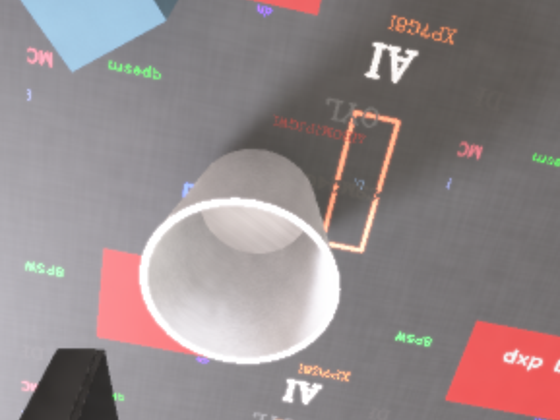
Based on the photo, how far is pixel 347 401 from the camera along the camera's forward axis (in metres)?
0.521

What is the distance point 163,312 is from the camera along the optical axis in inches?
15.87

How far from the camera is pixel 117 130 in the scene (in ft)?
1.448

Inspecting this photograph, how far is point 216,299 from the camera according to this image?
17.12 inches

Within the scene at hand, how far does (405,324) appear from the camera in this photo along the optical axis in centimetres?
48.9

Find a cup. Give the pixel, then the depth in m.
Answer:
(243, 262), 0.461 m
